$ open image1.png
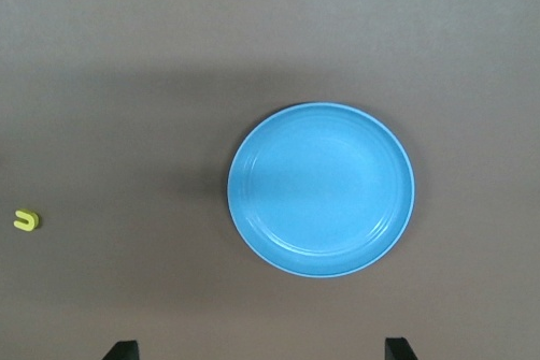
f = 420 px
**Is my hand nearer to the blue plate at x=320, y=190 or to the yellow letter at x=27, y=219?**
That's the blue plate.

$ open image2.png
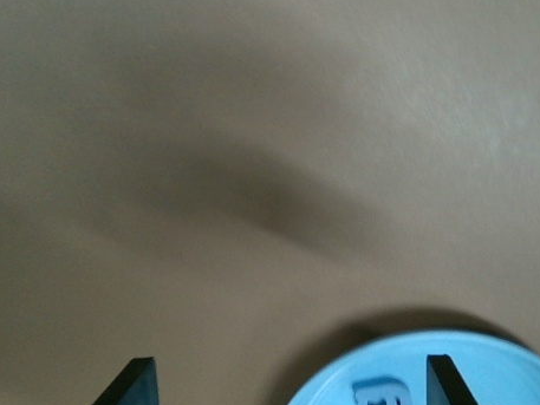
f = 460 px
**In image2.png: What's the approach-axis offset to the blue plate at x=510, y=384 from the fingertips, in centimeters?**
Close to 9.7 cm.

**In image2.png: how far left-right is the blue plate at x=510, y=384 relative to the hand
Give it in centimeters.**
Maybe 12.2 cm right.

